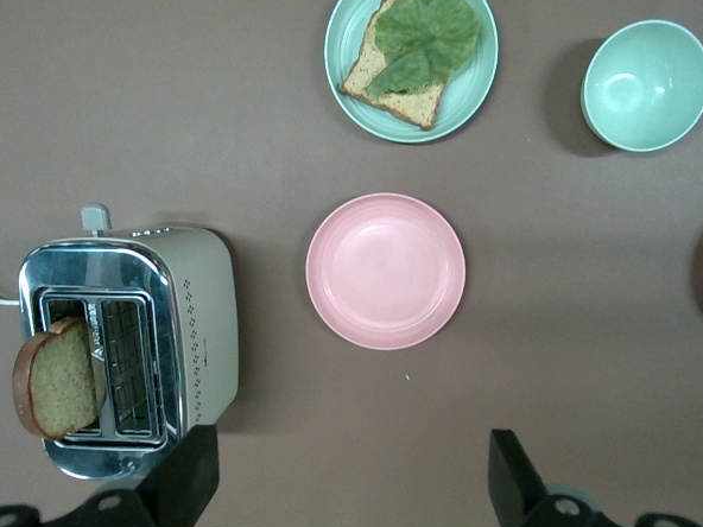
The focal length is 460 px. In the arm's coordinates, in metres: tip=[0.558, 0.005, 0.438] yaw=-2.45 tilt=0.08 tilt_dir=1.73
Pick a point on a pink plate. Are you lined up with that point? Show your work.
Pink plate: at (386, 258)
Spot straight below the gripper: (389, 276)
Error right in the image ~ -0.003 m
Error up in the image ~ 0.023 m
Image right, in the arm's axes = (cos(yaw), sin(yaw)) = (cos(-2.45), sin(-2.45)) = (-0.770, -0.638)
Image up, in the arm's axes = (-sin(yaw), cos(yaw)) = (0.638, -0.770)
Move = error right * image right + error up * image up = -0.003 * (-0.770, -0.638) + 0.023 * (0.638, -0.770) = (0.017, -0.016) m
Target = tip + move = (0.558, 0.005) + (0.017, -0.016) = (0.575, -0.011) m
Distance to move = sqrt(0.017**2 + (-0.016)**2) = 0.023 m
Lined up (within 0.02 m)? 0.023 >= 0.02, so no
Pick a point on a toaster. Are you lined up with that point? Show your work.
Toaster: at (151, 290)
Spot straight below the gripper: (389, 276)
Error right in the image ~ -0.218 m
Error up in the image ~ 0.016 m, ignoring height (the point only appears below the landing spot because of the viewpoint)
Image right, in the arm's axes = (cos(yaw), sin(yaw)) = (cos(-2.45), sin(-2.45)) = (-0.770, -0.638)
Image up, in the arm's axes = (-sin(yaw), cos(yaw)) = (0.638, -0.770)
Move = error right * image right + error up * image up = -0.218 * (-0.770, -0.638) + 0.016 * (0.638, -0.770) = (0.178, 0.127) m
Target = tip + move = (0.558, 0.005) + (0.178, 0.127) = (0.736, 0.132) m
Distance to move = sqrt(0.178**2 + 0.127**2) = 0.219 m
Lined up (within 0.02 m)? 0.219 >= 0.02, so no
